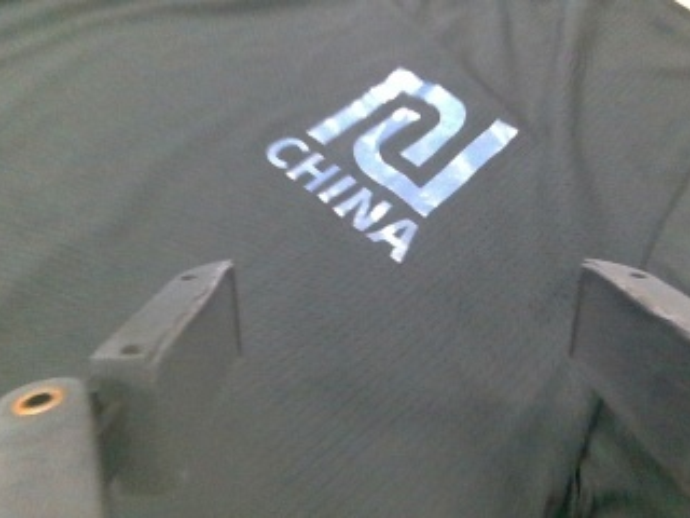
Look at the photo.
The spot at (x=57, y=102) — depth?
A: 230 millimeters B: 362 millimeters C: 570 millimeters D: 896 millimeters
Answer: A
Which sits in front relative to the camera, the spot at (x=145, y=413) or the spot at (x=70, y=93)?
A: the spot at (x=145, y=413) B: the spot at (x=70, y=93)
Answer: A
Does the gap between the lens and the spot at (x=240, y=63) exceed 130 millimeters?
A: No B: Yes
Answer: B
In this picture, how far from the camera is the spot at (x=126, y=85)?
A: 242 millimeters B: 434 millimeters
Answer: A
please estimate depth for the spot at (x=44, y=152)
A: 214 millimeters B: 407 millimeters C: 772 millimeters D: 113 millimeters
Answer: A
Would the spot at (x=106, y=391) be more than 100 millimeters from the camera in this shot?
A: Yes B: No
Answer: B
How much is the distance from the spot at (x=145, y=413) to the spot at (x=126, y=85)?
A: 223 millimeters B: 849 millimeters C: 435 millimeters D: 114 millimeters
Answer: A
